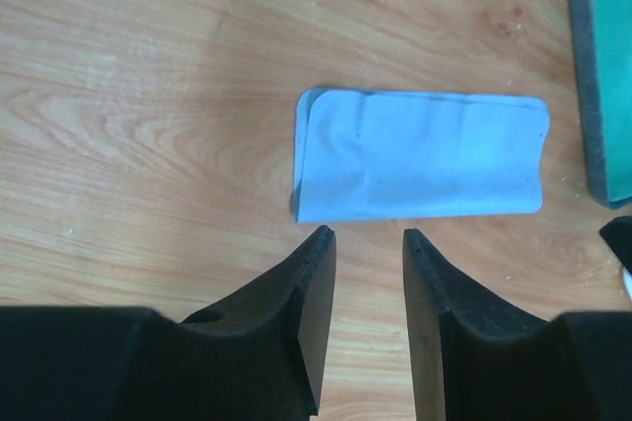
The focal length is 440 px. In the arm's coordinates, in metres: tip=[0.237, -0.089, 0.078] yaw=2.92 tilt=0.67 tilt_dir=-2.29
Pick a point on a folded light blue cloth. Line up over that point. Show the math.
Folded light blue cloth: at (420, 155)
Spot straight below the gripper: (318, 177)
Gap right in the picture ~ 0.054 m
Gap up in the picture ~ 0.008 m
Picture right, in the arm's axes = (cos(yaw), sin(yaw)) = (cos(2.92), sin(2.92)) = (-0.976, 0.220)
Picture up, in the arm's axes = (-sin(yaw), cos(yaw)) = (-0.220, -0.976)
Move = gap right * picture right + gap up * picture up = 0.054 * (-0.976, 0.220) + 0.008 * (-0.220, -0.976) = (-0.054, 0.004) m
Target = tip + move = (0.237, -0.089) + (-0.054, 0.004) = (0.183, -0.085) m
Distance to move = sqrt((-0.054)**2 + 0.004**2) = 0.054 m
Lined up before moving (within 0.02 m)? 0.054 >= 0.02, so no
